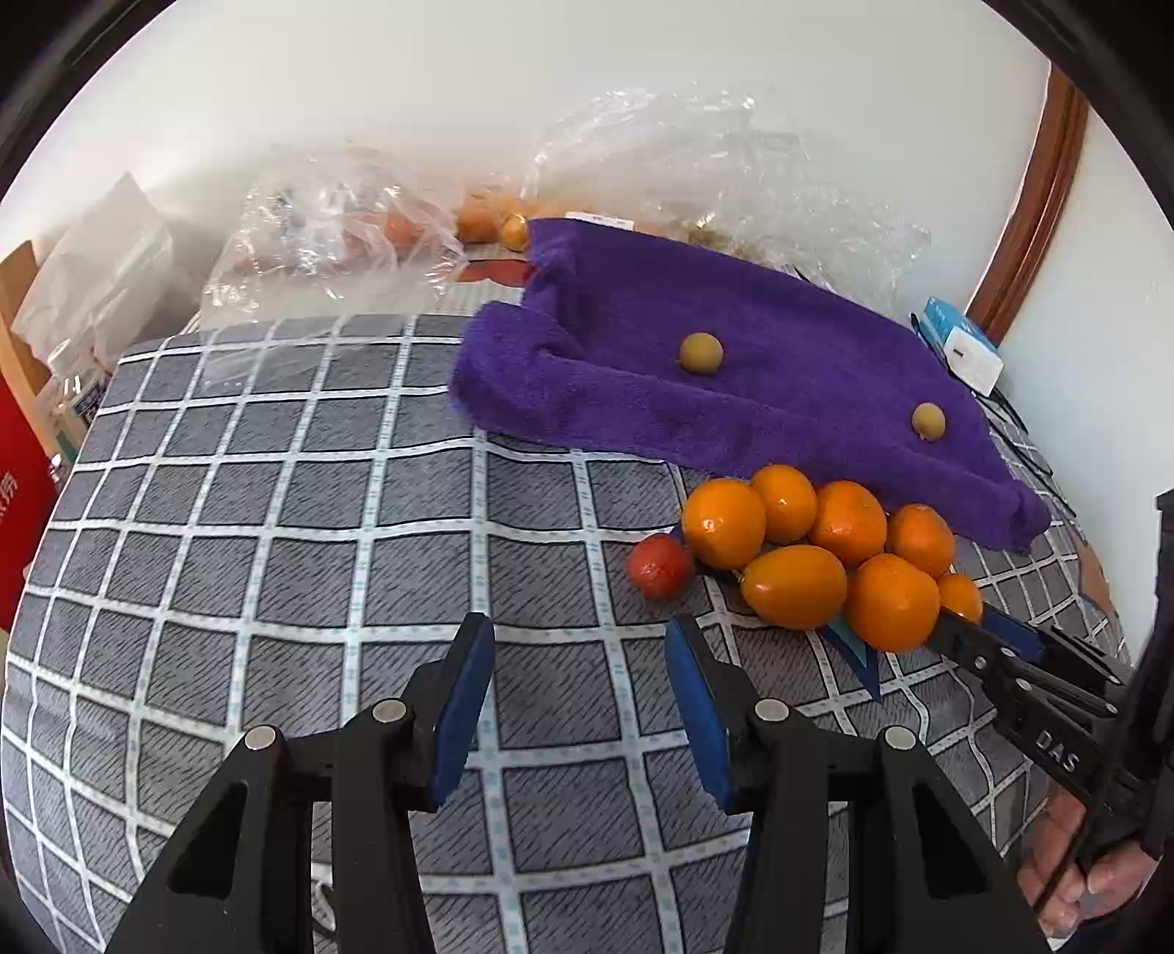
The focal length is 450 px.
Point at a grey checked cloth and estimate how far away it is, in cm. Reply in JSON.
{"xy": [263, 548], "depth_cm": 13.7}
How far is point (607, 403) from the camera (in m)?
0.174
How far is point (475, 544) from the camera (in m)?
0.150
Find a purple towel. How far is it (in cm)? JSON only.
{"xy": [817, 385], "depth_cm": 25.8}
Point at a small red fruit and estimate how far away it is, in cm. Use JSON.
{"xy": [658, 564], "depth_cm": 14.4}
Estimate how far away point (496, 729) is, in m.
0.117
